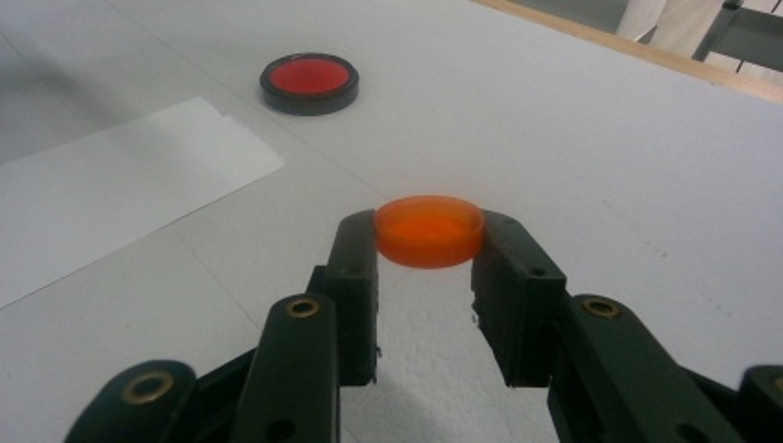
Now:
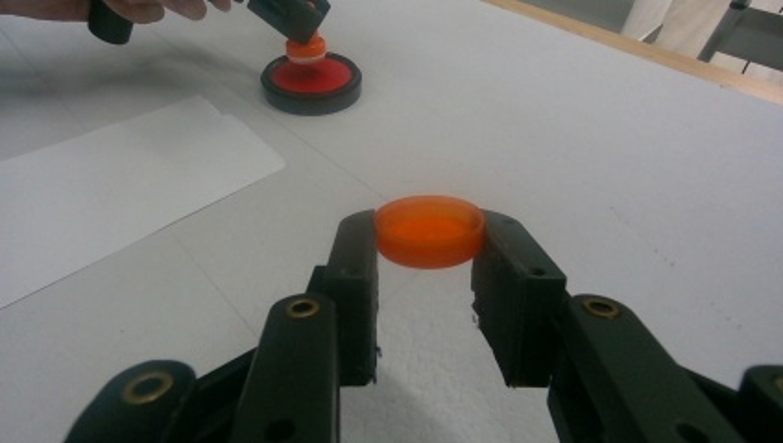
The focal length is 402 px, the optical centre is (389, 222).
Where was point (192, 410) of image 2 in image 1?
on the gripper
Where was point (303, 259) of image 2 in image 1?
[304, 255]
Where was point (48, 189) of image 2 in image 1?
[52, 189]
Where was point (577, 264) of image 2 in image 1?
[572, 258]
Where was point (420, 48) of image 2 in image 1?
[416, 49]
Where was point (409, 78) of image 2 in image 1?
[405, 78]
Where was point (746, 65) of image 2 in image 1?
[740, 64]
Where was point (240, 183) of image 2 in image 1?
[241, 182]
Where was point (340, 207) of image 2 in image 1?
[339, 205]
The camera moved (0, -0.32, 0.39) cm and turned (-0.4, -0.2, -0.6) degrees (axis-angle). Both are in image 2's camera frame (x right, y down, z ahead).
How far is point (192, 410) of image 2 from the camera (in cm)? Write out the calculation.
Same point in image 1: it moves with the camera, so can't triangulate
Depth ~ 5.8 cm
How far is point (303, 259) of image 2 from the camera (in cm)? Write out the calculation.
Same point in image 1: (304, 255)
Lens distortion: small
Corrected for the turn = (304, 255) rotated by (0.4, 0.2, 0.6) degrees = (305, 251)
Disparity in y = 251 - 259 = -8 px, too small to triangulate
Depth ~ 18.3 cm
